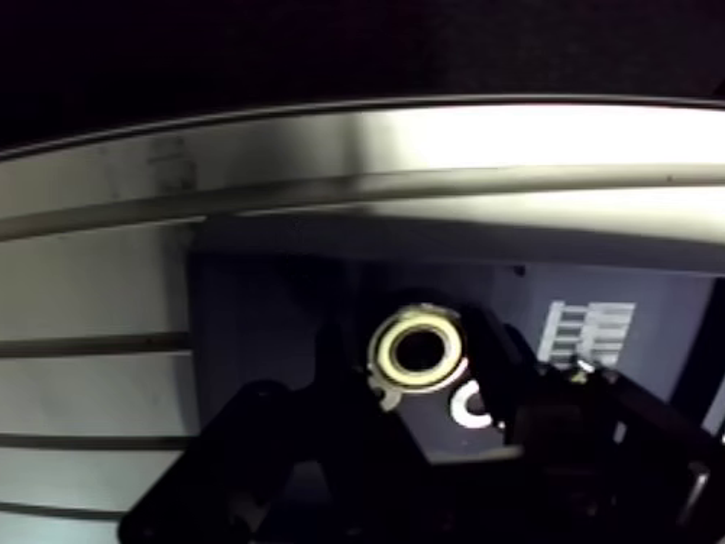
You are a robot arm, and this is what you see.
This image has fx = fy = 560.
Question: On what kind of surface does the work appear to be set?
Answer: A pale surface with parallel grooves.

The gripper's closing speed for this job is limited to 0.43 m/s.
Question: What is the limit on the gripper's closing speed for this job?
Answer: 0.43 m/s.

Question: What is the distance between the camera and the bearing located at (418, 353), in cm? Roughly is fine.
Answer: It's about 18 cm away.

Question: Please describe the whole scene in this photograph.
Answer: A dark blue, flat-based item resembling a tray or box lies on a pale surface with long parallel grooves. A round, yellowish ring-shaped part and smaller pale rings are visible on it, along with a pale printed or striped marking to the right. Dark gripper parts fill much of the lower portion of the view, and the area beyond the surface is nearly black.

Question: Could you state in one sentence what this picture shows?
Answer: The picture shows a dark gripper over a dark blue area holding a few ring-shaped parts, set on a pale, grooved surface.

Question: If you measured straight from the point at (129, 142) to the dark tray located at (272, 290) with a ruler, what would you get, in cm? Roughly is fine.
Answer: Just about 7 cm.

